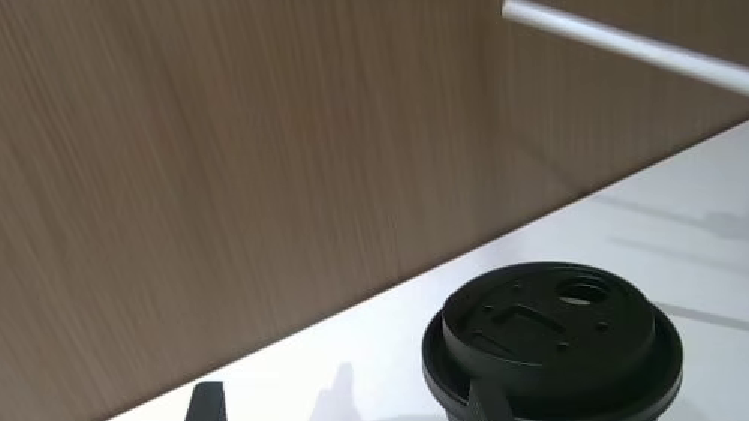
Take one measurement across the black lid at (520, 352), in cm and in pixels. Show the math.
True span ≈ 8.3 cm
Edge pixels: (424, 352), (680, 352)
Span in pixels = 680 − 424 = 256 px
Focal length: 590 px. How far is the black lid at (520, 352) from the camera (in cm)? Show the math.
Distance from the camera = focal length × true span / span in pixels = 590 × 8.3 / 256 = 19.1 cm
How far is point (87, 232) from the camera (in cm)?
33.1
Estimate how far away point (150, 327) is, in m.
0.375
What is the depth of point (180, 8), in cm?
29.9
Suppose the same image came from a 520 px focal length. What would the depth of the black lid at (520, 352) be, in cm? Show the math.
Distance from the camera = focal length × true span / span in pixels = 520 × 8.3 / 256 = 16.9 cm
